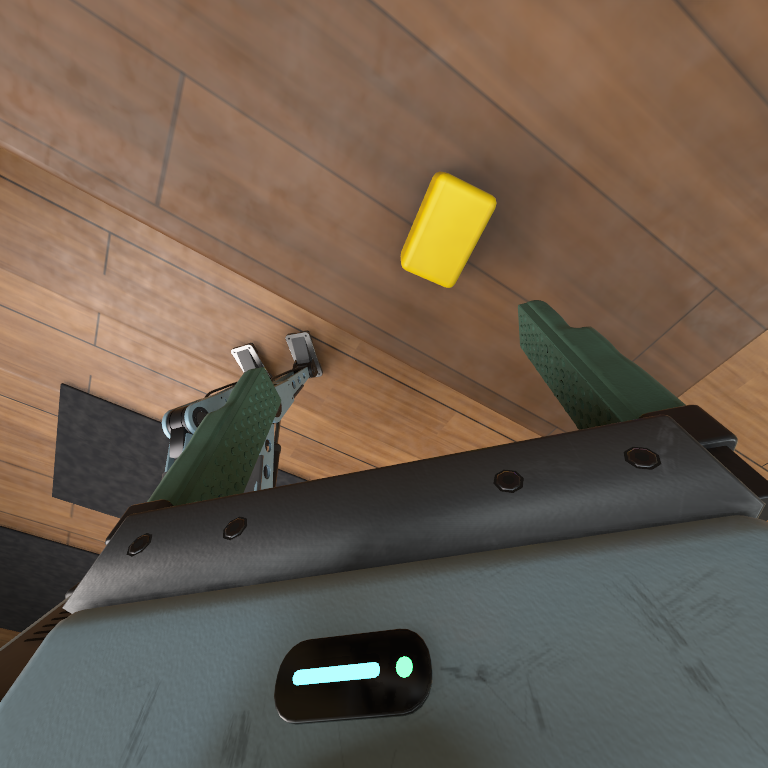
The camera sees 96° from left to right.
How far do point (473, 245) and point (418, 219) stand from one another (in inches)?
2.25

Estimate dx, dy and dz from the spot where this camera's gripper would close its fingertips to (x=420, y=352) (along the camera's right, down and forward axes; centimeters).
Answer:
(4.5, -2.8, 29.1)

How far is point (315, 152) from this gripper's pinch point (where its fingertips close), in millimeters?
282

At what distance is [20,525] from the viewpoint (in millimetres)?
2023

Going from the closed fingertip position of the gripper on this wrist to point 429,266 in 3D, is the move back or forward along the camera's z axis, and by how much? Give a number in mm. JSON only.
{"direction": "forward", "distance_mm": 184}

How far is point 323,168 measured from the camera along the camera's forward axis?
336mm

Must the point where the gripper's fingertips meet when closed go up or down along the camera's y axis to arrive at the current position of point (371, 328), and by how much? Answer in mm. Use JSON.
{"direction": "up", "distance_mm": 56}

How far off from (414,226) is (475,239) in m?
0.060

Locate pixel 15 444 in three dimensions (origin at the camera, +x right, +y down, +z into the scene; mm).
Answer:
(-1773, 291, 1660)

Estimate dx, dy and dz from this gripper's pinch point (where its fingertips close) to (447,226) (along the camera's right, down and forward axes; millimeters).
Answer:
(56, -132, 164)

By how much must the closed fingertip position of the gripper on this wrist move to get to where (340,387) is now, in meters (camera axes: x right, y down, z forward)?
(-0.183, 0.027, 1.278)

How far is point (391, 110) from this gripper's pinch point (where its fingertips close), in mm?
282

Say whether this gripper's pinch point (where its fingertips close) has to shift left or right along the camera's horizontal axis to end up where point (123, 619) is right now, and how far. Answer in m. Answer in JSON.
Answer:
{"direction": "left", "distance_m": 0.044}

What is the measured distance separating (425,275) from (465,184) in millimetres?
83

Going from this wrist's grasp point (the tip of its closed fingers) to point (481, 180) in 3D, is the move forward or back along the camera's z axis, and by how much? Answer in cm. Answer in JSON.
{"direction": "forward", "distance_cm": 18.6}

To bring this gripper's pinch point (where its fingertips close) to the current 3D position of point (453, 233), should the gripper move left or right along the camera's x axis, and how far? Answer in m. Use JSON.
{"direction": "right", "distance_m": 0.062}

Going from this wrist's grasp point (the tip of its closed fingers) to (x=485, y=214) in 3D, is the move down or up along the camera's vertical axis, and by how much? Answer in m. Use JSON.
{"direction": "up", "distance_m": 0.140}

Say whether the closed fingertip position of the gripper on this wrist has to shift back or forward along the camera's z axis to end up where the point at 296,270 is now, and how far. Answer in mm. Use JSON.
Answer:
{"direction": "forward", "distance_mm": 238}

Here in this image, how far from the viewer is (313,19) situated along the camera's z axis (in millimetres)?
280

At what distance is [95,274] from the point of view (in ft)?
3.930
